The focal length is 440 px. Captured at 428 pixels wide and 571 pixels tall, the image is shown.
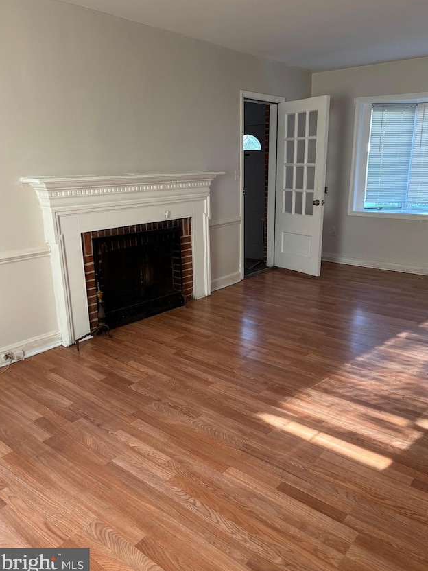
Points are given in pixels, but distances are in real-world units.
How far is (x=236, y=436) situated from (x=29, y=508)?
3.41ft

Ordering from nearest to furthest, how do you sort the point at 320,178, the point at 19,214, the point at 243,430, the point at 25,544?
the point at 25,544
the point at 243,430
the point at 19,214
the point at 320,178

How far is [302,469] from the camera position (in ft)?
6.91

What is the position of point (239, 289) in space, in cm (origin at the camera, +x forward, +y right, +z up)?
(498, 28, -5)

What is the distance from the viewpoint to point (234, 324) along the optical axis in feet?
12.9

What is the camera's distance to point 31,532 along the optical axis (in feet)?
5.78

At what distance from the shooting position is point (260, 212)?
6.48 meters

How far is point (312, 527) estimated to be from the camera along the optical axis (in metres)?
1.77

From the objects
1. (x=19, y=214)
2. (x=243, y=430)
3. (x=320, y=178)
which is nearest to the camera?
(x=243, y=430)

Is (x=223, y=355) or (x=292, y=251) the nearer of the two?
(x=223, y=355)

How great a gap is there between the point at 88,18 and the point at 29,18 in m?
0.51

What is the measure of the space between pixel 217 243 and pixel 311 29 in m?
2.24

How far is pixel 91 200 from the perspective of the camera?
3.42 metres

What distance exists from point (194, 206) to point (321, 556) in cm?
332

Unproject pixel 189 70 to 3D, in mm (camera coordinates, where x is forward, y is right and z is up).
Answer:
(4208, -232, 2048)

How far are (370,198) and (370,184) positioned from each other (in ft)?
0.64

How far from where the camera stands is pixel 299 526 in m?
1.78

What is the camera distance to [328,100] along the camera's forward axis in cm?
494

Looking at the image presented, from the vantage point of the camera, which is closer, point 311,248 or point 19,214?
point 19,214

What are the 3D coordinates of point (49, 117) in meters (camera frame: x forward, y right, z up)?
(3.21, -1.20, 1.22)

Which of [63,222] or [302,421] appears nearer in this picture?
[302,421]

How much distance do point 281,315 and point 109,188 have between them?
6.29 ft

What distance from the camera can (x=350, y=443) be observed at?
2.30 meters
